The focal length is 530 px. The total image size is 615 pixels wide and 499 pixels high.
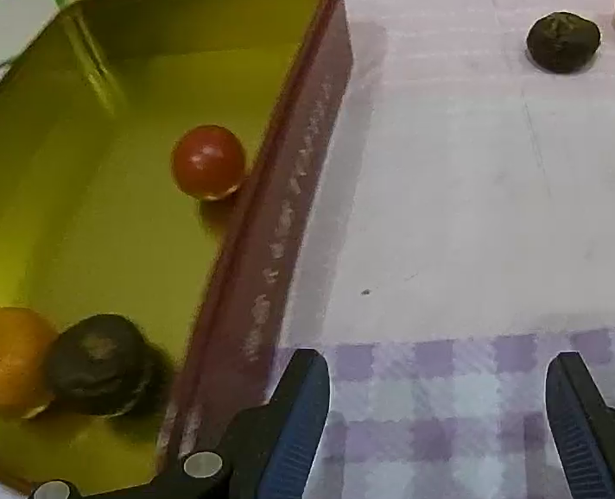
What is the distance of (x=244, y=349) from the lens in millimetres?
152

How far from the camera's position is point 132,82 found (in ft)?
0.940

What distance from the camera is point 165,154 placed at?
0.799 feet

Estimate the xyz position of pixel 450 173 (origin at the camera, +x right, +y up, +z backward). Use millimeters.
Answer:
(56, 30, -201)

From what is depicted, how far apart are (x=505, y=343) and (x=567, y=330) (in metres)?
0.021

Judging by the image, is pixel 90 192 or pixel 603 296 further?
pixel 90 192

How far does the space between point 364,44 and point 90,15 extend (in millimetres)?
165

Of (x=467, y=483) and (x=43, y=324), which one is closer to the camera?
(x=467, y=483)

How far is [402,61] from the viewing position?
0.803 feet

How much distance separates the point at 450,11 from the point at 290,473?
255 millimetres

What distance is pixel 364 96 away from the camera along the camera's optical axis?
9.32 inches

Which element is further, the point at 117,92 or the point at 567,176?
the point at 117,92

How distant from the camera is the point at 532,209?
183 mm

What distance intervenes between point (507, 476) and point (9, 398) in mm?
168

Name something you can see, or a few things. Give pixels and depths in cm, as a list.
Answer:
- red tomato (208, 162): 20.0 cm
- gold-lined toffee tin (27, 123): 26.3 cm

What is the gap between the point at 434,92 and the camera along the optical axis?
22.8 cm

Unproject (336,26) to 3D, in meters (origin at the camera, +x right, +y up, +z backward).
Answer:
(0.009, 0.097, -0.217)

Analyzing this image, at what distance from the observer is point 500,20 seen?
250mm
